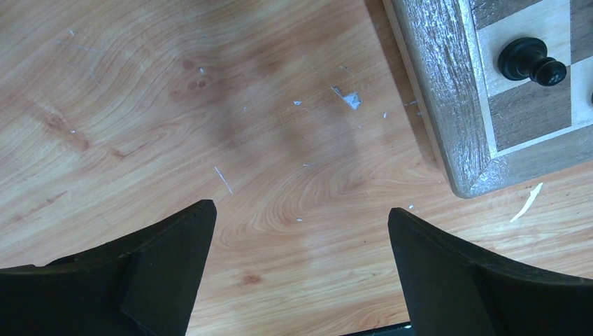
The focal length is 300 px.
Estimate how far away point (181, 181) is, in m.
0.20
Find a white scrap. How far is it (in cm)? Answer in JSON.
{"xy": [527, 204], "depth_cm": 19.4}
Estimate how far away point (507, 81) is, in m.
0.12
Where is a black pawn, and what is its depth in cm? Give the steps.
Pixel: (531, 61)
Opposite edges: (498, 55), (565, 66)
Span in the image = √((565 − 498)² + (66 − 55)²) = 68 px
Physical span ≈ 2.2 cm
Distance = focal length × physical span ÷ span in the image = 300 × 2.2 ÷ 68 = 9.7 cm
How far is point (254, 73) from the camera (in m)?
0.15
